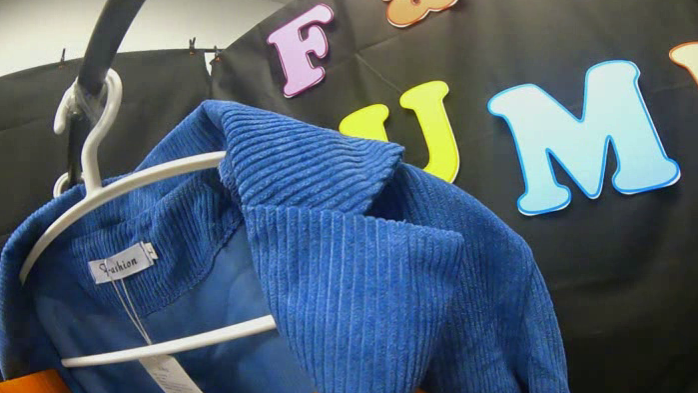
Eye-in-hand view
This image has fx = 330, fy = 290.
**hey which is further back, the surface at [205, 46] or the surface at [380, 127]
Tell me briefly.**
It would be the surface at [205, 46].

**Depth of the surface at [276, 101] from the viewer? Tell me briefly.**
Around 42.6in.

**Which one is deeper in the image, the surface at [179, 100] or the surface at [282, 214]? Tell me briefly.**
Probably the surface at [179, 100].

